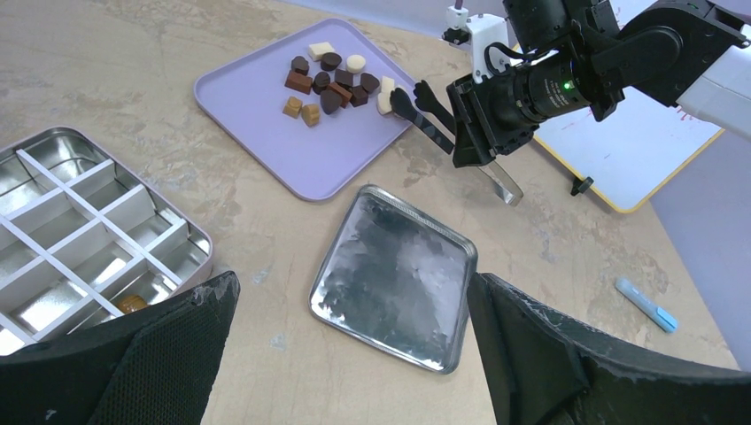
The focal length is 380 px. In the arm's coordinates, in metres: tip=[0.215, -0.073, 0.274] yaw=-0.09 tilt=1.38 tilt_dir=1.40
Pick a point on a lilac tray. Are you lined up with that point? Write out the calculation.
Lilac tray: pixel (313, 157)
Going straight down, the gripper lands at: (267, 373)
Gap right in the image ~ 0.020 m
Gap up in the image ~ 0.261 m
Image right, in the arm's axes = (cos(yaw), sin(yaw)) = (cos(-0.09), sin(-0.09)) = (0.996, -0.090)
Image up, in the arm's axes = (-sin(yaw), cos(yaw)) = (0.090, 0.996)
Move = gap right * image right + gap up * image up = 0.020 * (0.996, -0.090) + 0.261 * (0.090, 0.996) = (0.043, 0.258) m
Target = tip + move = (0.215, -0.073) + (0.043, 0.258) = (0.258, 0.185) m
Distance to move = sqrt(0.043**2 + 0.258**2) = 0.262 m
Lined up (within 0.02 m)? 0.262 >= 0.02, so no
